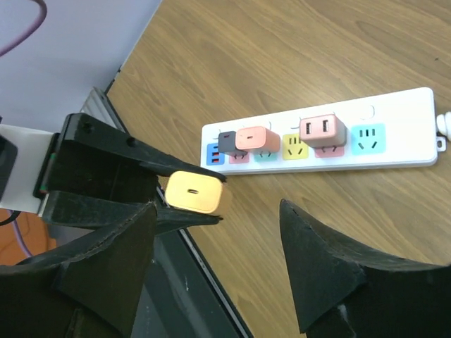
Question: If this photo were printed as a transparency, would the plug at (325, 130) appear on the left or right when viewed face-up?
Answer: Right

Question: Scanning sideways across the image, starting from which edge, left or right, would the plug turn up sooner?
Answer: Right

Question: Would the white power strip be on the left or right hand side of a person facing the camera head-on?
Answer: Left

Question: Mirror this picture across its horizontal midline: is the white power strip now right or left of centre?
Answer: Right

